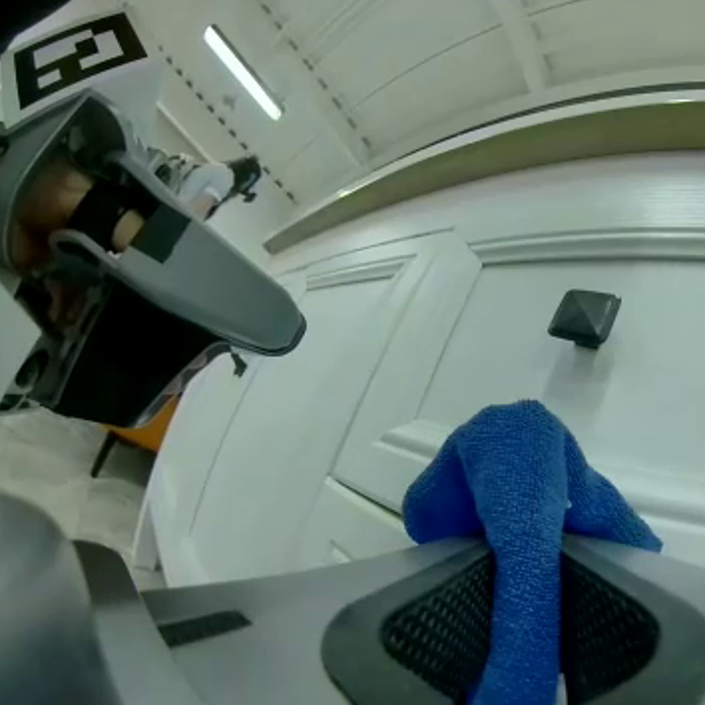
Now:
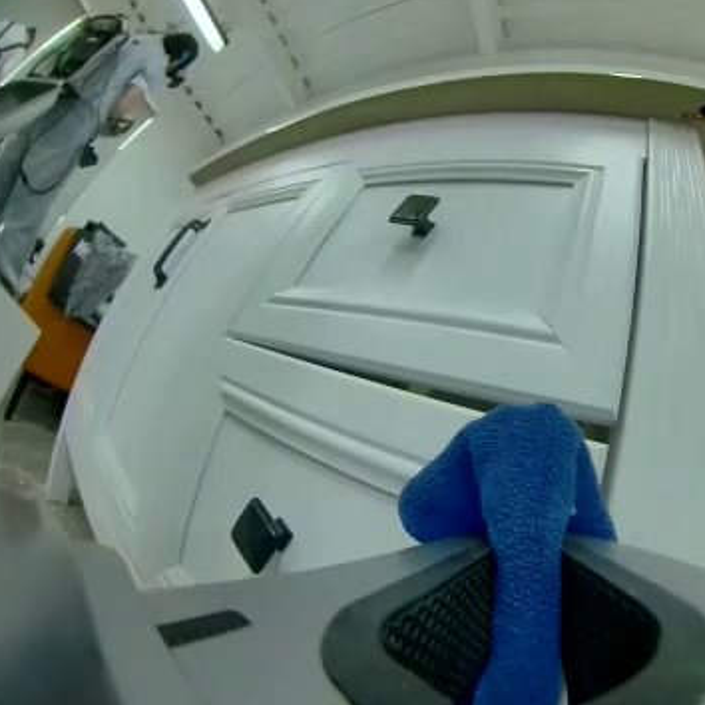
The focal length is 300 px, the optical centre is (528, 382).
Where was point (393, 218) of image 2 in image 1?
[555, 329]
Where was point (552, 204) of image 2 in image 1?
out of view
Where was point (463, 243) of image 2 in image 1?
[652, 359]
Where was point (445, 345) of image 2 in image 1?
[686, 551]
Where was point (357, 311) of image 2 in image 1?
hidden
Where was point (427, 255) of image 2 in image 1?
[610, 382]
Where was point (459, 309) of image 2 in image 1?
[691, 488]
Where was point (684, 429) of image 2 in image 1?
out of view
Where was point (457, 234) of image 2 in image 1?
[637, 343]
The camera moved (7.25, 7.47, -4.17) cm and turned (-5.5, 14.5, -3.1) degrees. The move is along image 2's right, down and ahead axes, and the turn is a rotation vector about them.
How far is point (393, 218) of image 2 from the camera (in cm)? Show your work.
Same point in image 1: (555, 329)
Lens distortion: too large to triangulate
Depth by eye: about 18.6 cm
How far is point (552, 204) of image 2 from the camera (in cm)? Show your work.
Same point in image 1: out of view, so can't triangulate
Depth by eye: about 19.7 cm
